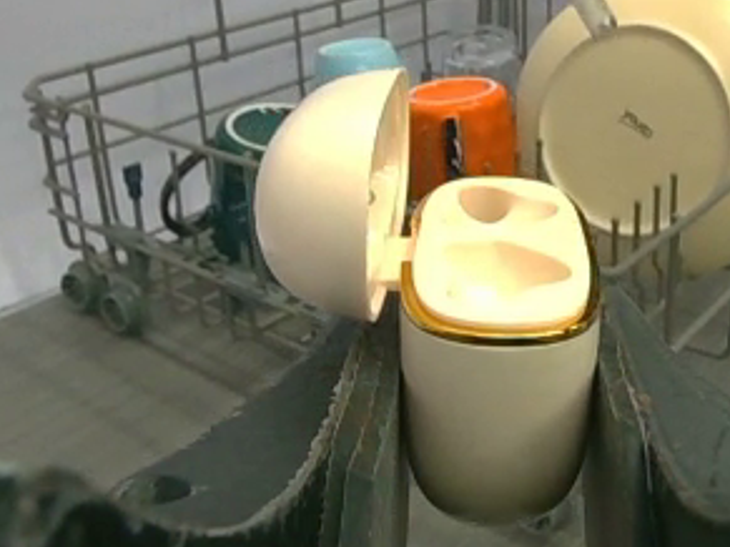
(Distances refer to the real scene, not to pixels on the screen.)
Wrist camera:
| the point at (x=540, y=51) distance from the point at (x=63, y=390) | 37.2 centimetres |
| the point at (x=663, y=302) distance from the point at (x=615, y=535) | 52.6 centimetres |
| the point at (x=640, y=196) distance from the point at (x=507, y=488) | 53.0 centimetres |
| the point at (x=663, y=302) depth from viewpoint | 58.8 centimetres |
